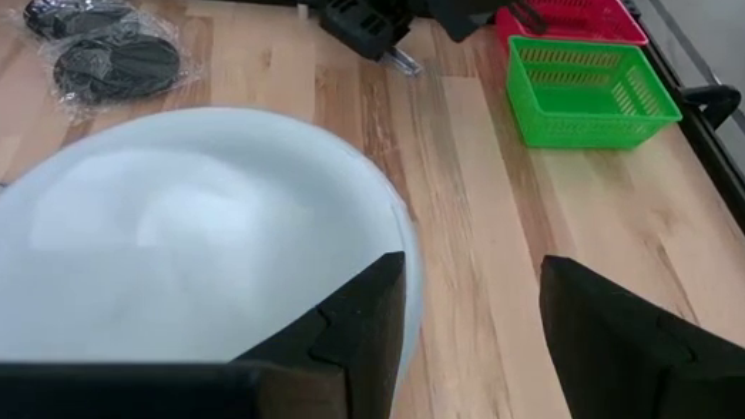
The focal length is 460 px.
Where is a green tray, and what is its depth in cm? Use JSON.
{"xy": [591, 101], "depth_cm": 52.3}
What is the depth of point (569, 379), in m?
0.09
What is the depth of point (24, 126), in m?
0.37
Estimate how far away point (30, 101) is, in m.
0.38
